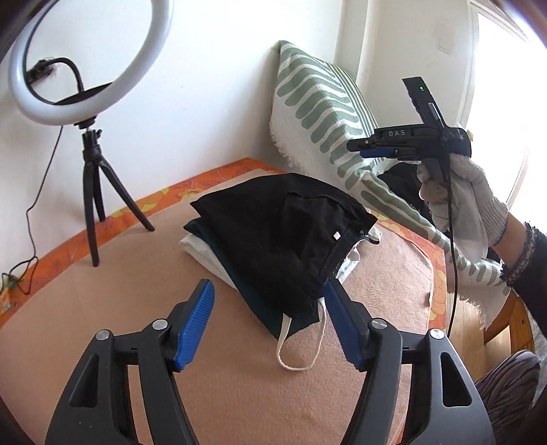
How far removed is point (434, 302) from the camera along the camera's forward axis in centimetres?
28.1

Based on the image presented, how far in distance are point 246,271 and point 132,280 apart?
0.568 ft

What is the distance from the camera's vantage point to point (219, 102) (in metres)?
0.47

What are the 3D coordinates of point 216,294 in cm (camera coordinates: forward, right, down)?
(25.1, -7.3, 9.2)

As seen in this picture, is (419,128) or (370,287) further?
(370,287)

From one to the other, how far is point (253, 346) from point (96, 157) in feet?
1.09

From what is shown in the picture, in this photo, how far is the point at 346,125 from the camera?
55.4 centimetres

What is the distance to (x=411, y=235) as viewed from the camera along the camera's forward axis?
17.68 inches

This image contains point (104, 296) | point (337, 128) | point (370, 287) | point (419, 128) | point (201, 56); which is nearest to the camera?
point (419, 128)

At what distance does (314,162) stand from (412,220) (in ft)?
1.10

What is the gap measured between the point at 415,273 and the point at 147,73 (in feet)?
2.13

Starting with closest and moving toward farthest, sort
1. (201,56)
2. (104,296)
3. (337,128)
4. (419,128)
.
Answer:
1. (419,128)
2. (104,296)
3. (201,56)
4. (337,128)

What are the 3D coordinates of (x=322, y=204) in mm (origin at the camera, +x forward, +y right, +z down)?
(326, 76, -29)

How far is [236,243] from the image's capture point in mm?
252

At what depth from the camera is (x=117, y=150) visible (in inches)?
12.40

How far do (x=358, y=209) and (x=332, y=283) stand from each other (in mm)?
277

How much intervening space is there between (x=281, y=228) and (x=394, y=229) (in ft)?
1.08

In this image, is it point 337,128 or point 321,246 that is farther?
point 337,128

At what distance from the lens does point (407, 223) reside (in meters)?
0.51

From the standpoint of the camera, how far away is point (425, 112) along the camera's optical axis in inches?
7.14

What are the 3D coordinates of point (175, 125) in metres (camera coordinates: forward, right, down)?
(0.404, -0.219, -0.220)

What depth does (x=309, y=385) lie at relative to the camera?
0.574 feet

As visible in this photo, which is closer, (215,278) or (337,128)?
(215,278)
